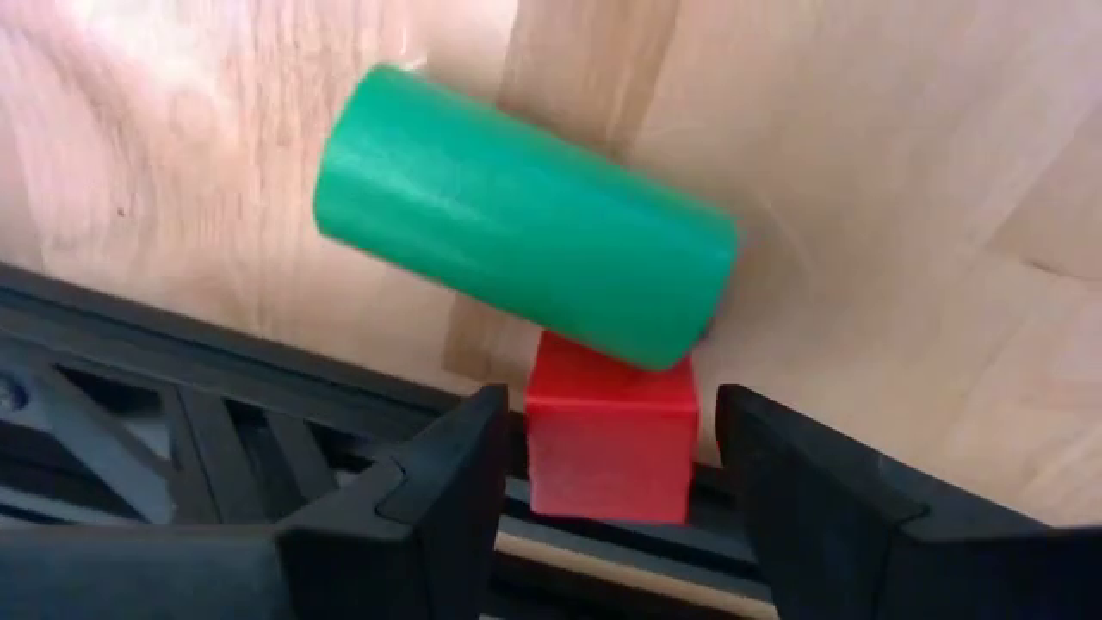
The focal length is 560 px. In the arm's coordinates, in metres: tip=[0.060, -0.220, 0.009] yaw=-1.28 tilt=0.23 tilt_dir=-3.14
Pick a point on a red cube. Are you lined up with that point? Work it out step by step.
Red cube: pixel (613, 443)
Going straight down, the gripper lands at: (607, 412)
Error right in the image ≈ 0.000 m
Error up in the image ≈ 0.005 m (as if seen from straight overhead; perspective puts the point's pixel below the landing spot)
Image right, in the arm's axes = (cos(yaw), sin(yaw)) = (cos(-1.28), sin(-1.28)) = (0.287, -0.958)
Image up, in the arm's axes = (-sin(yaw), cos(yaw)) = (0.958, 0.287)
Move = error right × image right + error up × image up = 0.000 × (0.287, -0.958) + 0.005 × (0.958, 0.287) = (0.005, 0.001) m
New position = tip + move = (0.060, -0.220) + (0.005, 0.001) = (0.065, -0.219) m
Length of the move = √(0.005² + 0.001²) = 0.005 m
Lined up (within 0.02 m)? 0.005 < 0.02, so yes
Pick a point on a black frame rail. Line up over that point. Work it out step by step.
Black frame rail: pixel (205, 429)
Going straight down, the gripper lands at: (607, 412)
Error right in the image ≈ -0.076 m
Error up in the image ≈ 0.000 m
Image right, in the arm's axes = (cos(yaw), sin(yaw)) = (cos(-1.28), sin(-1.28)) = (0.287, -0.958)
Image up, in the arm's axes = (-sin(yaw), cos(yaw)) = (0.958, 0.287)
Move = error right × image right + error up × image up = -0.076 × (0.287, -0.958) + 0.000 × (0.958, 0.287) = (-0.022, 0.073) m
New position = tip + move = (0.060, -0.220) + (-0.022, 0.073) = (0.038, -0.147) m
Length of the move = √((-0.022)² + 0.073²) = 0.076 m
Lined up to begin with (within 0.02 m)? 0.076 ≥ 0.02, so no
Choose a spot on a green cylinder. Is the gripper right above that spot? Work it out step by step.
Green cylinder: pixel (515, 217)
Going straight down, the gripper lands at: (607, 412)
Error right in the image ≈ -0.015 m
Error up in the image ≈ 0.045 m
Image right, in the arm's axes = (cos(yaw), sin(yaw)) = (cos(-1.28), sin(-1.28)) = (0.287, -0.958)
Image up, in the arm's axes = (-sin(yaw), cos(yaw)) = (0.958, 0.287)
Move = error right × image right + error up × image up = -0.015 × (0.287, -0.958) + 0.045 × (0.958, 0.287) = (0.039, 0.027) m
New position = tip + move = (0.060, -0.220) + (0.039, 0.027) = (0.099, -0.193) m
Length of the move = √(0.039² + 0.027²) = 0.047 m
Lined up (within 0.02 m)? 0.047 ≥ 0.02, so no
